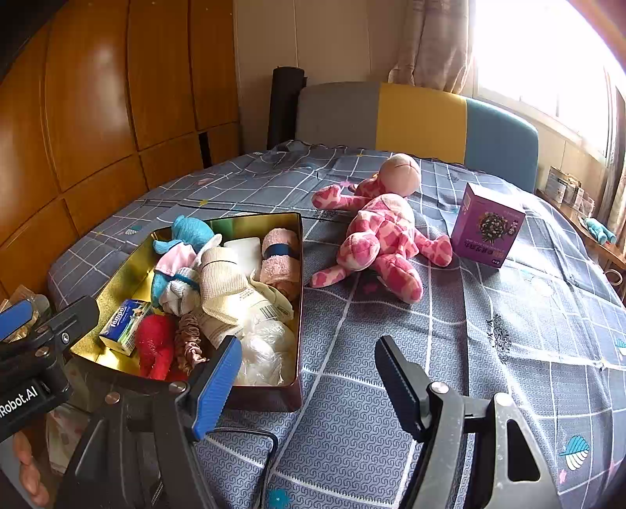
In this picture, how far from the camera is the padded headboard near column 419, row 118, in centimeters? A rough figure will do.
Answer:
74 centimeters
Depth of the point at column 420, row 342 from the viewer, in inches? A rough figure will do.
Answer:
9 inches
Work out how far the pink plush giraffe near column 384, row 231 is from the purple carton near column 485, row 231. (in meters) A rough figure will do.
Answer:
0.19 meters
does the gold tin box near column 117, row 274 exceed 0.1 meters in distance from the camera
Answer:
yes
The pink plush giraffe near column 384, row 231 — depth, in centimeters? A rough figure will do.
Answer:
28 centimeters
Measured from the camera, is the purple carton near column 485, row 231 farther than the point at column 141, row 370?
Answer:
yes
